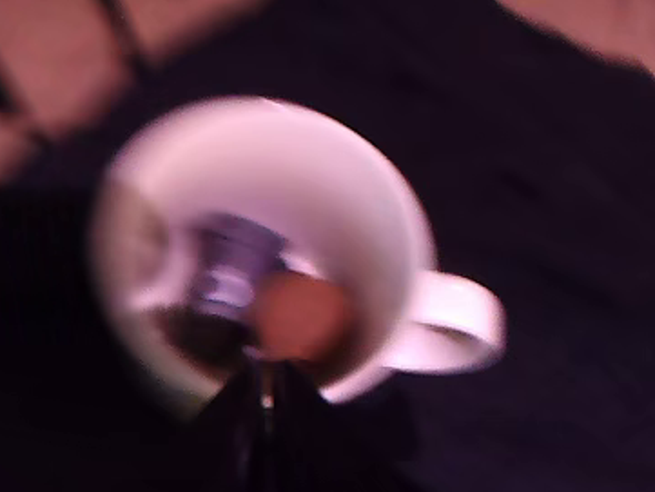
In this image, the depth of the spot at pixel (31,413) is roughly 0.241 meters.
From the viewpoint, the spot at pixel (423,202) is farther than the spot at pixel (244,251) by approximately 0.038 meters.
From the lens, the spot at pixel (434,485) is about 0.265 meters away.
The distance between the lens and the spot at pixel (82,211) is 0.246 meters.
